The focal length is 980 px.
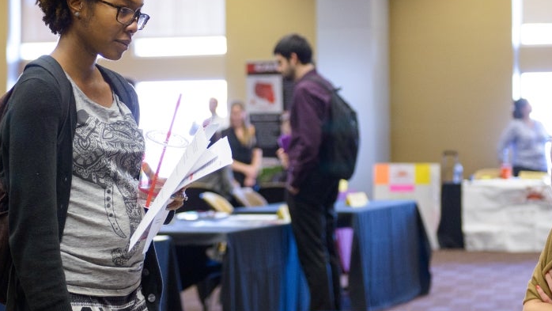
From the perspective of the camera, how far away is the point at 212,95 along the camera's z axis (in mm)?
11720

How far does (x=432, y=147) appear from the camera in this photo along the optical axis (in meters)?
11.0

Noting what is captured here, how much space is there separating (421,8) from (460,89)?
3.41 ft

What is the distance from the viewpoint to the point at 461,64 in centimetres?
1090

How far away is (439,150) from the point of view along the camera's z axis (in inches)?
433

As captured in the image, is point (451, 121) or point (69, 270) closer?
point (69, 270)

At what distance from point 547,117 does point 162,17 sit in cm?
471

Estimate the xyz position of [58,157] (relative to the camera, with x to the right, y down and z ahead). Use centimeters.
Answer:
(-37, 0, 171)

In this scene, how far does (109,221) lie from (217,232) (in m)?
2.67

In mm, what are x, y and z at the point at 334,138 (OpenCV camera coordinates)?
(304, -90, 5030)

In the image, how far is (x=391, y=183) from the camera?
1016cm

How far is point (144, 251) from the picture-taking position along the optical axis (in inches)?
73.1

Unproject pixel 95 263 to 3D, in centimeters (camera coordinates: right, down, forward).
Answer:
(-33, 20, 180)

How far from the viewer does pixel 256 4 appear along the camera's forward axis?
37.5ft

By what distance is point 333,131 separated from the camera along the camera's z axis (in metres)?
5.04

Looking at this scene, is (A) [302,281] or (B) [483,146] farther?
(B) [483,146]

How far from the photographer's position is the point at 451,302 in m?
6.33

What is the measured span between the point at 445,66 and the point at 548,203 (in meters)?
2.60

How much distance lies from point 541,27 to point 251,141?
3649 mm

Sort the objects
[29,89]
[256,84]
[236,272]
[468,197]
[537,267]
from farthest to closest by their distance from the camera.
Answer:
[256,84], [468,197], [236,272], [537,267], [29,89]

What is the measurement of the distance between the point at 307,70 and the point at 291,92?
5774 mm

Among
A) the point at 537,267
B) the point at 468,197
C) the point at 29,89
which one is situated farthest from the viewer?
the point at 468,197

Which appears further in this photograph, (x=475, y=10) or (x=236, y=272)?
(x=475, y=10)
